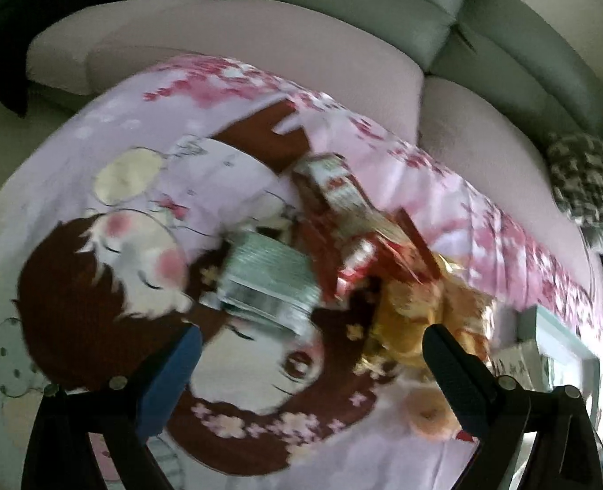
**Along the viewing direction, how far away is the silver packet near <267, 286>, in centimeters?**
15.9 centimeters.

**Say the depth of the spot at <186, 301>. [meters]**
0.162 meters.

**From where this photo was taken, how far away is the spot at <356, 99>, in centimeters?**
36.4 centimeters.

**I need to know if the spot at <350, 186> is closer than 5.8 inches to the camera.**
No.

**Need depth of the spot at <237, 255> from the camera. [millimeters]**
164 millimeters.

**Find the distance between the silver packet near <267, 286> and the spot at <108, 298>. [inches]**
4.3 inches.

